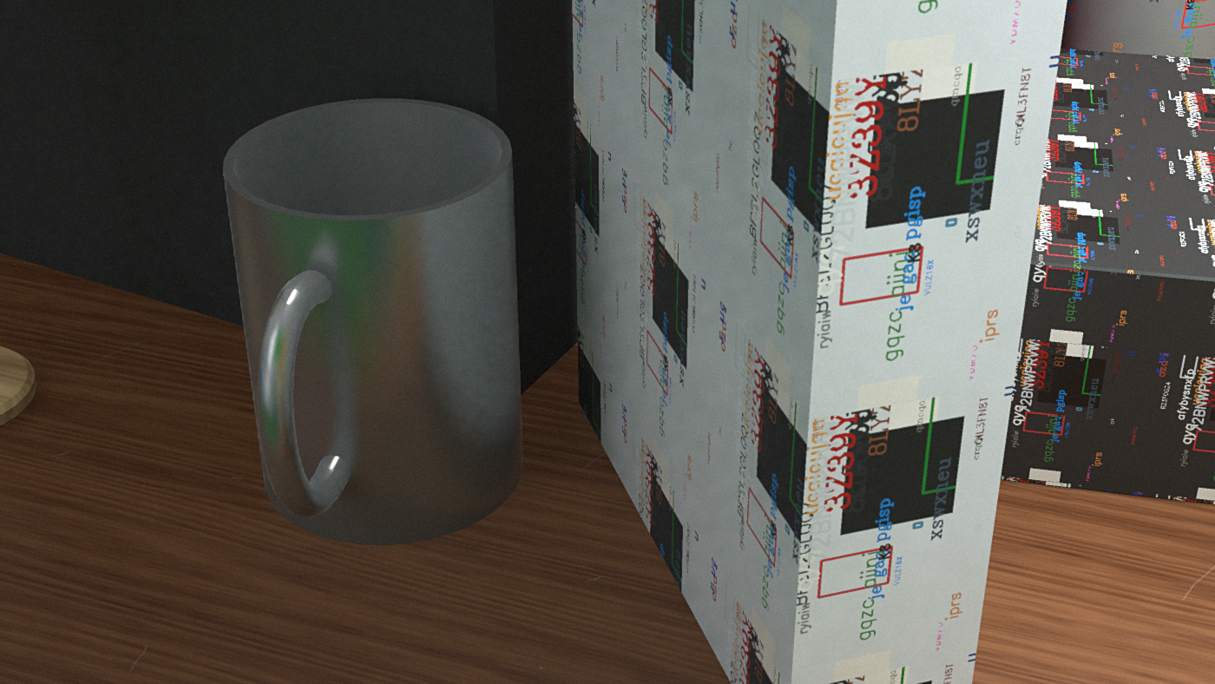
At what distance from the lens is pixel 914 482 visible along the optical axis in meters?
0.41

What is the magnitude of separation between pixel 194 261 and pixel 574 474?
18.1 centimetres

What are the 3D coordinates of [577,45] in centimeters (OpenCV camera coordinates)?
(-0.9, -9.1, 53.0)

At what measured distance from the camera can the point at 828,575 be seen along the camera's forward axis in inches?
16.38

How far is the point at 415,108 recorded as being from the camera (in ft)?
1.80

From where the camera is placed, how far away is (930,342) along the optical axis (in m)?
0.39

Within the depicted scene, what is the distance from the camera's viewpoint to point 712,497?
47.0 cm

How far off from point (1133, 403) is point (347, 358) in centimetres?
24.4

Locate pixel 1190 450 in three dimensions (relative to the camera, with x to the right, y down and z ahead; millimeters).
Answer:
(184, 34, 543)

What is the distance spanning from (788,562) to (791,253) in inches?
3.20

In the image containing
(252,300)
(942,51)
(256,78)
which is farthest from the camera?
(256,78)

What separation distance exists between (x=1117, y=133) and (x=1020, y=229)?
0.794 ft

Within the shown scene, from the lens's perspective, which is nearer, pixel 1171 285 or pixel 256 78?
pixel 1171 285

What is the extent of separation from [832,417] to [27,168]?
1.316 feet

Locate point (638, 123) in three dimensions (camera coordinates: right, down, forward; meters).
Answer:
(0.009, -0.061, 0.481)

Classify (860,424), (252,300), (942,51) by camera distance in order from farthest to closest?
1. (252,300)
2. (860,424)
3. (942,51)

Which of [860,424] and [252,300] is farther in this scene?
[252,300]

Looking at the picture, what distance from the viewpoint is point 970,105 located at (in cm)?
36.0

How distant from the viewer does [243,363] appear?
0.63 m

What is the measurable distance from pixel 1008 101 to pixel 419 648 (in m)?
0.24

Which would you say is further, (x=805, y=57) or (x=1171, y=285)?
(x=1171, y=285)

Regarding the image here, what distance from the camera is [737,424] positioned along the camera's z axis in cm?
44.0

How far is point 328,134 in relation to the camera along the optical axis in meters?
0.55
